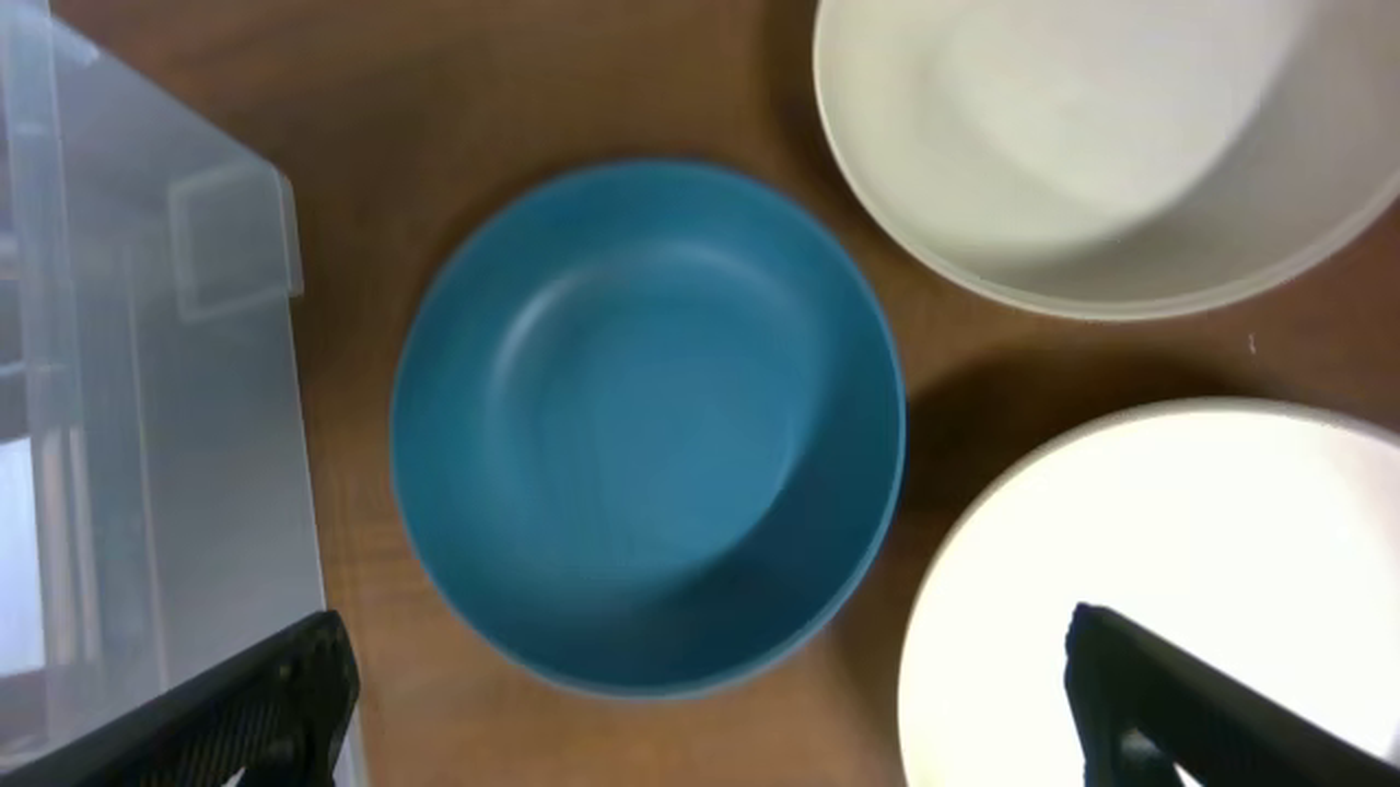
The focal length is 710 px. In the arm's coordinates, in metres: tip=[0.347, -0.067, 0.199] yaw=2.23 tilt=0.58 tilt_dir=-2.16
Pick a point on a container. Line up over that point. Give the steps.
Container: at (158, 525)
Spot straight below the gripper: (793, 535)
Error right in the picture ≈ -0.222 m
Error up in the picture ≈ 0.002 m
Picture right, in the arm's axes = (cos(yaw), sin(yaw)) = (cos(2.23), sin(2.23)) = (-0.612, 0.790)
Picture up, in the arm's axes = (-sin(yaw), cos(yaw)) = (-0.790, -0.612)
Move = error right × picture right + error up × picture up = -0.222 × (-0.612, 0.790) + 0.002 × (-0.790, -0.612) = (0.134, -0.177) m
New position = tip + move = (0.347, -0.067) + (0.134, -0.177) = (0.481, -0.244) m
Distance to move = √(0.134² + (-0.177)²) = 0.222 m
Lined up before moving (within 0.02 m)? 0.222 ≥ 0.02, so no
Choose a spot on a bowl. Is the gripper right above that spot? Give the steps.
Bowl: at (648, 390)
Spot straight below the gripper: (793, 535)
Error right in the picture ≈ -0.065 m
Error up in the picture ≈ 0.060 m
Picture right, in the arm's axes = (cos(yaw), sin(yaw)) = (cos(2.23), sin(2.23)) = (-0.612, 0.790)
Picture up, in the arm's axes = (-sin(yaw), cos(yaw)) = (-0.790, -0.612)
Move = error right × picture right + error up × picture up = -0.065 × (-0.612, 0.790) + 0.060 × (-0.790, -0.612) = (-0.008, -0.088) m
New position = tip + move = (0.347, -0.067) + (-0.008, -0.088) = (0.339, -0.155) m
Distance to move = √((-0.008)² + (-0.088)²) = 0.088 m
Lined up (within 0.02 m)? 0.088 ≥ 0.02, so no
